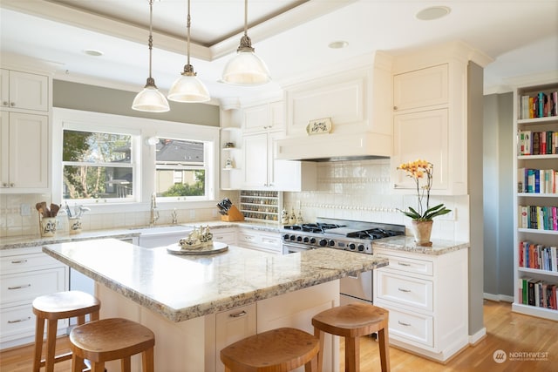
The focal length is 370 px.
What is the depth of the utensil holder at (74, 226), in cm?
378.7
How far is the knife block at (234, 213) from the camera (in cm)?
513.3
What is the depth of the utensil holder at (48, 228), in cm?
353.9
